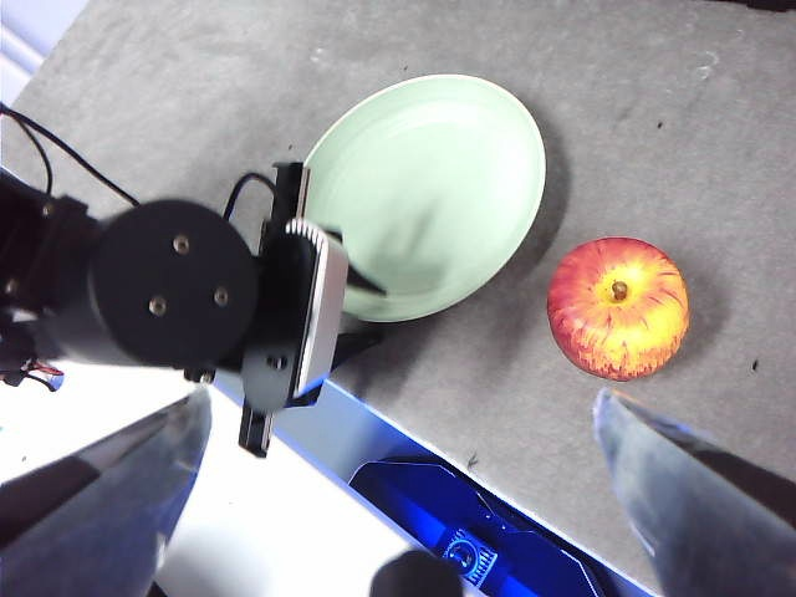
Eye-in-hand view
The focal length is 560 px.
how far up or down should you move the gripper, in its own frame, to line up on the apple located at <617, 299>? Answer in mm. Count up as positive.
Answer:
-30
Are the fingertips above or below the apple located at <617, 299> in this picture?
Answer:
below
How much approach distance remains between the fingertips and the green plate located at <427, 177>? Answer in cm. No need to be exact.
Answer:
32
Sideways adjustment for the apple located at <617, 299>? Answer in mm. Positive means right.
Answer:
+105
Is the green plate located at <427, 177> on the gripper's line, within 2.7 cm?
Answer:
yep
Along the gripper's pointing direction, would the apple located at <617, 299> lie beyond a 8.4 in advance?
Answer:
nope
